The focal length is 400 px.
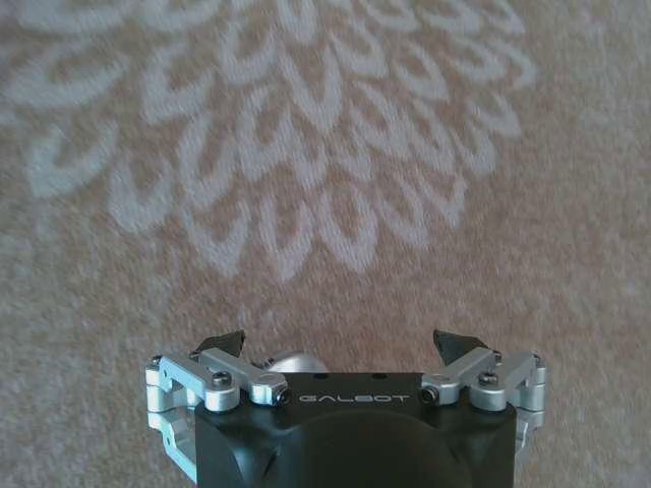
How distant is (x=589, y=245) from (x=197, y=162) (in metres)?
0.328

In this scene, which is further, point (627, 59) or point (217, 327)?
point (627, 59)

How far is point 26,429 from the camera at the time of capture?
0.641 ft

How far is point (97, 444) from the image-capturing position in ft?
0.669

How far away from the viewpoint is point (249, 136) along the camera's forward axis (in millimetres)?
257

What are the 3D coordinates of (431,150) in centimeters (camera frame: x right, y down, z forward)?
(8.6, -7.4, 30.3)

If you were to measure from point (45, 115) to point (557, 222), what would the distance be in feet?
1.234

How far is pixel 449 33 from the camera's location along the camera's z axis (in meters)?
0.326

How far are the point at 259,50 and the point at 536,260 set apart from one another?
26.5 centimetres

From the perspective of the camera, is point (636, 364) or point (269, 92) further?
point (636, 364)

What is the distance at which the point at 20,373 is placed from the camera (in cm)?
19.8

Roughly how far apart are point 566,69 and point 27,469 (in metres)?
0.494

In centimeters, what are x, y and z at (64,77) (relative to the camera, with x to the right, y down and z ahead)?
(-14.6, -9.8, 22.6)

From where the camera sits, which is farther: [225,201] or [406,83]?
[406,83]

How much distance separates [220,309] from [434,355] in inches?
5.89

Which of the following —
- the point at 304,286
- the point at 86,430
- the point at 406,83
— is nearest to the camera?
the point at 86,430

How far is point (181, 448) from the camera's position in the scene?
0.148 metres

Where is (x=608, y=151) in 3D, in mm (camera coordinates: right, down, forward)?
(271, -90, 367)

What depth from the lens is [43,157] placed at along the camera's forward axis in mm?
216

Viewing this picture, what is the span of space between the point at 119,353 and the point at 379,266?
0.167 meters

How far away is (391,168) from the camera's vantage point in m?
0.289

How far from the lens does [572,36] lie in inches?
14.74

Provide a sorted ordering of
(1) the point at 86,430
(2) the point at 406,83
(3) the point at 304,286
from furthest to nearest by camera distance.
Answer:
(2) the point at 406,83 > (3) the point at 304,286 > (1) the point at 86,430
